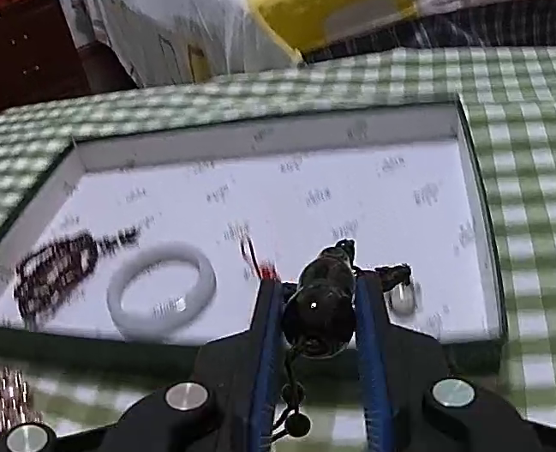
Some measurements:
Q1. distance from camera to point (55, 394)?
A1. About 27.2 centimeters.

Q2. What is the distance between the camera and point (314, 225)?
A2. It's 33.6 centimeters away.

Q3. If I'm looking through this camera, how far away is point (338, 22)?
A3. 60.4 centimeters.

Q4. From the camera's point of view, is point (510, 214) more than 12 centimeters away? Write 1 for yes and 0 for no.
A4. 1

